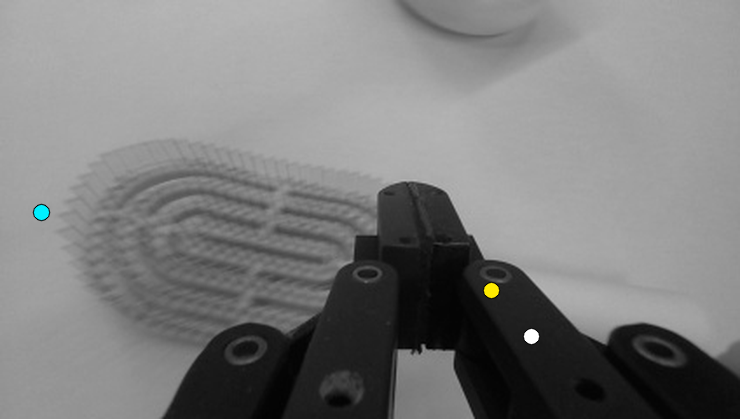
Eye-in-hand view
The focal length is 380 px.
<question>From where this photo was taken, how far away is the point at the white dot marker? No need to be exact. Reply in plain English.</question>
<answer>About 58 mm from the camera.</answer>
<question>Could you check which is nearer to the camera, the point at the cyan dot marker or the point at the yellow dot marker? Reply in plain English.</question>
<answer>The nearer one is the point at the yellow dot marker.</answer>
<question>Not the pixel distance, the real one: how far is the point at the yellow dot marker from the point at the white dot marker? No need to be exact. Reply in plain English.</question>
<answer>Roughly 13 mm.</answer>
